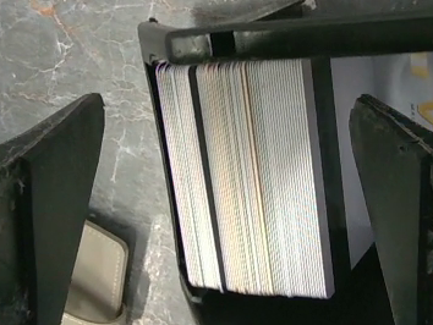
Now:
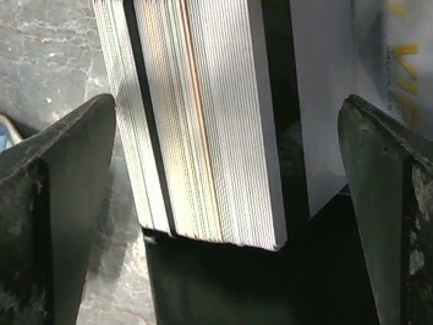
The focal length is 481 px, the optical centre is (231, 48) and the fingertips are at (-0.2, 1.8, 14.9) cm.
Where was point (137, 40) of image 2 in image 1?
[198, 106]
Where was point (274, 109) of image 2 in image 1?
[322, 164]
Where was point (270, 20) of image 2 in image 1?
[318, 85]
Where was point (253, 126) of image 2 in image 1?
[306, 180]
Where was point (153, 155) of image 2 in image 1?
[209, 214]
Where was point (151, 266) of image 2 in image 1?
out of view
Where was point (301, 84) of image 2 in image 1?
[340, 140]
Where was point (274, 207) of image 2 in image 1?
[324, 257]
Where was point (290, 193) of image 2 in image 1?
[335, 245]
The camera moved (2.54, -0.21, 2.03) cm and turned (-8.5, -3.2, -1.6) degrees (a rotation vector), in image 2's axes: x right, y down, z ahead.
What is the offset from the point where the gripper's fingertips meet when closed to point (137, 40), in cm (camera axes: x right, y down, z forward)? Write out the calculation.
In image 1: (198, 106)
Lens distortion: small
Without the rotation = (198, 106) rotated by (8.5, 3.2, 1.6) degrees = (224, 34)
Parallax in x = 224 - 137 = 87 px
Pixels from centre = 224 - 231 = -7 px
Depth = (focal length * move right - pixels from centre * move ahead) / parallax = (481 * 2.54 - (-7) * 2.03) / 87 = (1221.74 - (-14.21)) / 87 = 1235.95 / 87 = 14.2 cm
Right of the camera = (x - centre x) * depth / focal length = (137 - 231) * 14.2 / 481 = -2.8 cm
Down from the camera = (y - centre y) * depth / focal length = (40 - 48) * 14.2 / 481 = -0.2 cm
From the fingertips = (right, down, depth) - fingertips = (-2.8, -0.2, 14.2) - (-0.2, 1.8, 14.9) = (-2.6, -2.0, -0.7) cm
Between the fingers? no
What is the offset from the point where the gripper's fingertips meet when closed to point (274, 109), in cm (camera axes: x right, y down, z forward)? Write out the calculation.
In image 1: (322, 164)
Lens distortion: small
Without the rotation = (322, 164) rotated by (8.5, 3.2, 1.6) degrees = (345, 94)
Parallax in x = 345 - 274 = 71 px
Pixels from centre = 345 - 231 = 114 px
Depth = (focal length * move right - pixels from centre * move ahead) / parallax = (481 * 2.54 - 114 * 2.03) / 71 = (1221.74 - 231.42) / 71 = 990.32 / 71 = 13.9 cm
Right of the camera = (x - centre x) * depth / focal length = (274 - 231) * 13.9 / 481 = 1.2 cm
Down from the camera = (y - centre y) * depth / focal length = (109 - 48) * 13.9 / 481 = 1.8 cm
From the fingertips = (right, down, depth) - fingertips = (1.2, 1.8, 13.9) - (-0.2, 1.8, 14.9) = (1.4, 0.0, -1.0) cm
Between the fingers? yes
